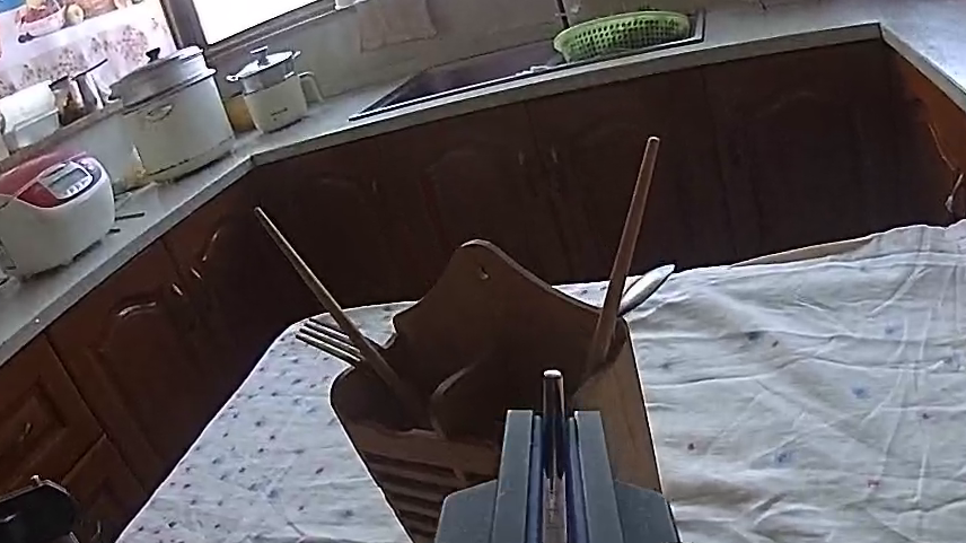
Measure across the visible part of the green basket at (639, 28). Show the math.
True size: about 29.2 cm
Opposite edges: (554, 47), (690, 21)
Apparent size = sqrt((690 - 554)^2 + (47 - 21)^2) = 138 px
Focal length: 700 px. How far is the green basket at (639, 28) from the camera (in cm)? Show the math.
Distance from the camera = focal length * true size / apparent size = 700 * 29.2 / 138 = 148.1 cm
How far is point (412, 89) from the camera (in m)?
1.71
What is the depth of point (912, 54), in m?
0.93
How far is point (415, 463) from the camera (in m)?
0.34
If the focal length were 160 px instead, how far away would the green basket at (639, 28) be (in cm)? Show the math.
Distance from the camera = focal length * true size / apparent size = 160 * 29.2 / 138 = 33.9 cm
